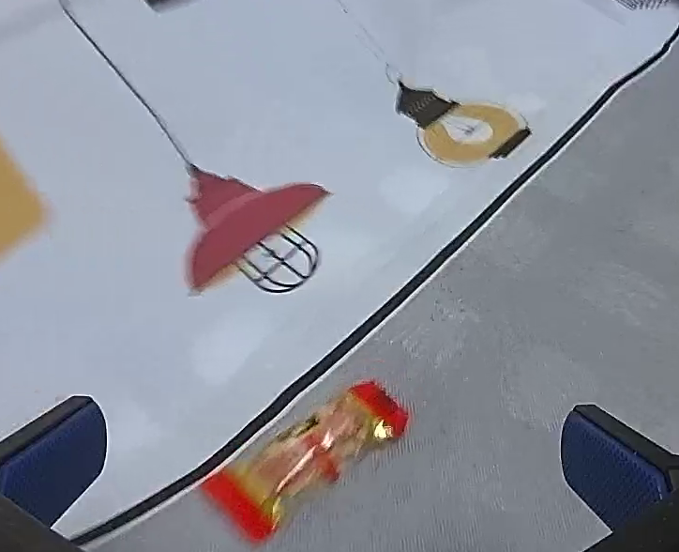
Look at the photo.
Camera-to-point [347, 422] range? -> Maybe 23.5 cm.
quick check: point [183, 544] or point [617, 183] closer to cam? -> I'd say point [183, 544].
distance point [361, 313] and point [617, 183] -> Just about 14.8 cm.
